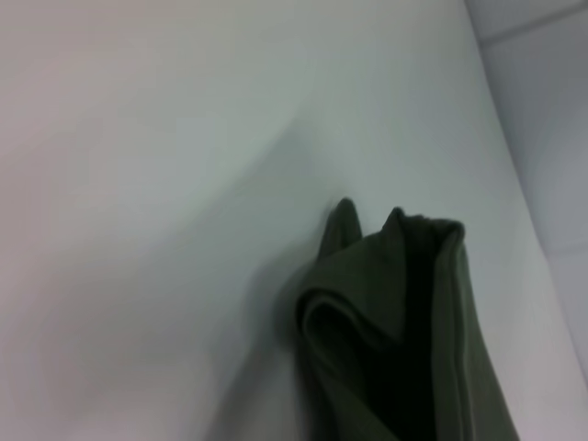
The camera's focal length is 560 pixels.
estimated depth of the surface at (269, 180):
26 cm
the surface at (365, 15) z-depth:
42 cm
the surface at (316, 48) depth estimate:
33 cm
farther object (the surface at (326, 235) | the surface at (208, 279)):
The surface at (326, 235)
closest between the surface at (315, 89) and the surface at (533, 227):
The surface at (315, 89)
